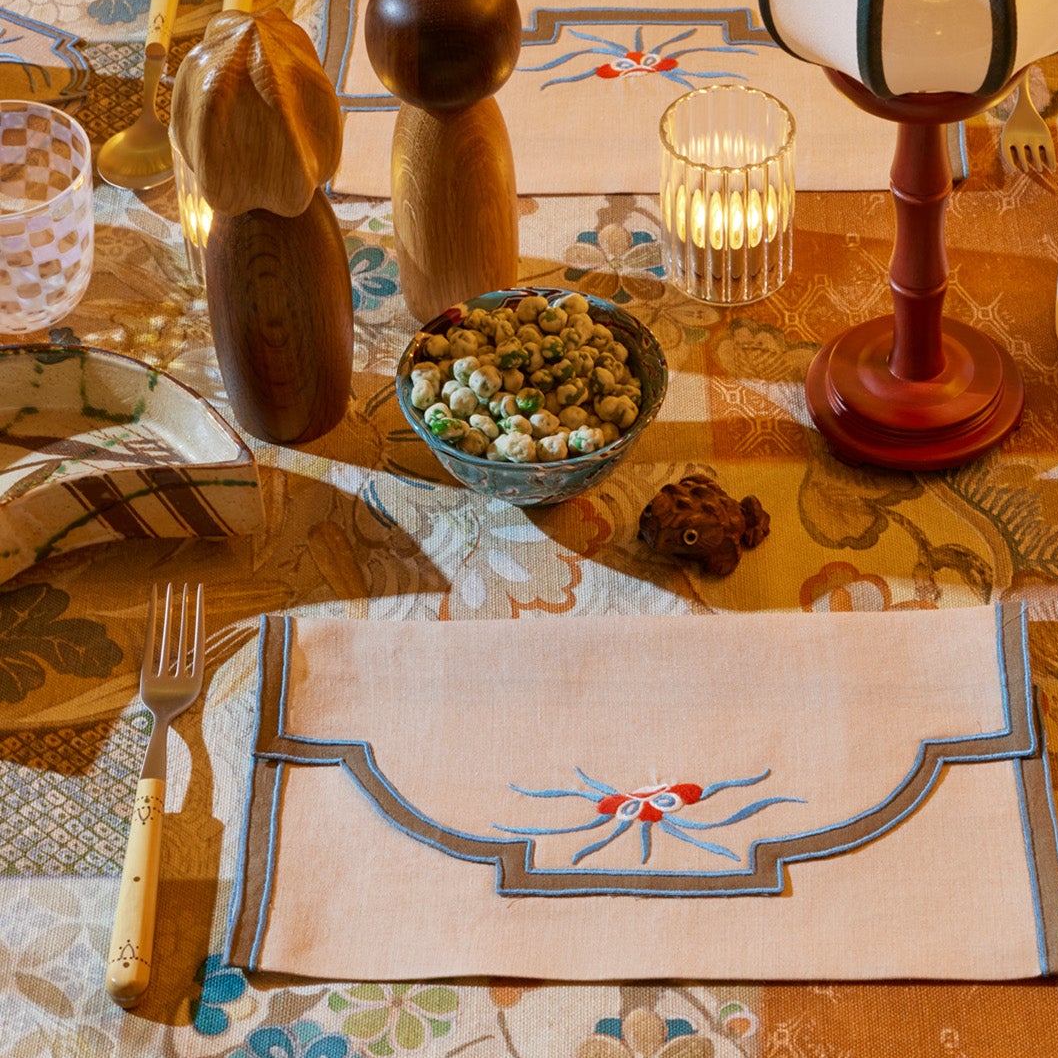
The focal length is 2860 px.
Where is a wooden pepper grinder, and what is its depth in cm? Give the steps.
Position in the image: (269, 221)
Opposite edges: (245, 13), (297, 441)
Apparent span = sqrt((297 - 245)^2 + (441 - 13)^2) = 431 px
Physical span ≈ 22.4 cm
Distance = focal length * physical span / apparent span = 2860 * 22.4 / 431 = 148.6 cm
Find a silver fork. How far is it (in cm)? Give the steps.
Position in the image: (151, 795)
Opposite edges: (123, 1003), (183, 583)
Apparent span = sqrt((183 - 123)^2 + (1003 - 583)^2) = 424 px
Physical span ≈ 20.2 cm
Distance = focal length * physical span / apparent span = 2860 * 20.2 / 424 = 136.3 cm
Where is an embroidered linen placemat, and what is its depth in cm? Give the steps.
Position in the image: (649, 803)
Opposite edges: (253, 797), (1051, 803)
Apparent span = sqrt((1051 - 253)^2 + (803 - 797)^2) = 798 px
Physical span ≈ 38.5 cm
Distance = focal length * physical span / apparent span = 2860 * 38.5 / 798 = 138.0 cm
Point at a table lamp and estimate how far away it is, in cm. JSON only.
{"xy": [923, 47], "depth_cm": 136.8}
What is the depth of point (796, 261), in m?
1.685
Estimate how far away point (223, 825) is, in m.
1.375
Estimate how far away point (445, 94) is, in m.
1.529
